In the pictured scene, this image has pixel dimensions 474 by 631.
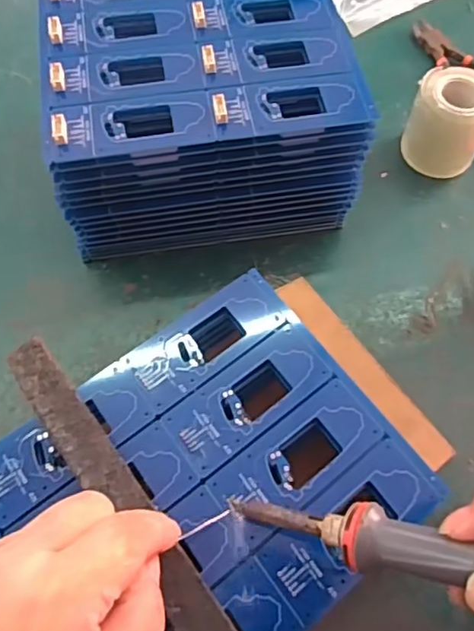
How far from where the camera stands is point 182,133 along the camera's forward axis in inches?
12.73

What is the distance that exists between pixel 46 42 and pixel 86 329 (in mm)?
184

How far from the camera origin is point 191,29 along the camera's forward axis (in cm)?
35.7

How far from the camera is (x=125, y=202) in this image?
365 mm

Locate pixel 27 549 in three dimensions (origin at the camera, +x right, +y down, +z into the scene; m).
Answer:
(-0.075, 0.083, 0.224)

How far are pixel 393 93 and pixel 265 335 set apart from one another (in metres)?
0.284

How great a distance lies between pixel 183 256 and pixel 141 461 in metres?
0.162

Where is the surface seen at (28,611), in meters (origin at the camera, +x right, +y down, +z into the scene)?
(-0.067, 0.094, 0.202)

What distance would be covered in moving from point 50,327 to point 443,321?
0.267 meters

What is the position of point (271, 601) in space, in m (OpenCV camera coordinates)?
(0.017, 0.131, 0.287)

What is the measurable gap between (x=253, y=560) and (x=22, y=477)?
0.123 m

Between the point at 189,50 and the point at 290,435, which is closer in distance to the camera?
the point at 290,435

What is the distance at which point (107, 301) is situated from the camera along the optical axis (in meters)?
0.409

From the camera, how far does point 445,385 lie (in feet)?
1.258

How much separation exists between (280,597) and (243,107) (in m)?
0.257

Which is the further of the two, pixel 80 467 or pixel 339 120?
pixel 339 120

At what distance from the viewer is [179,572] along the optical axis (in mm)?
275

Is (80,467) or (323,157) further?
(323,157)

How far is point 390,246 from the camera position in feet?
1.386

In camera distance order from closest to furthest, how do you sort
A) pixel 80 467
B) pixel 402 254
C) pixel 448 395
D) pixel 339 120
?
1. pixel 80 467
2. pixel 339 120
3. pixel 448 395
4. pixel 402 254

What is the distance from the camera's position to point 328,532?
0.862ft

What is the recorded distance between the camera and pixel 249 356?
33.3 cm

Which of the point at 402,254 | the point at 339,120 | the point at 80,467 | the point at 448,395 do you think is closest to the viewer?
the point at 80,467
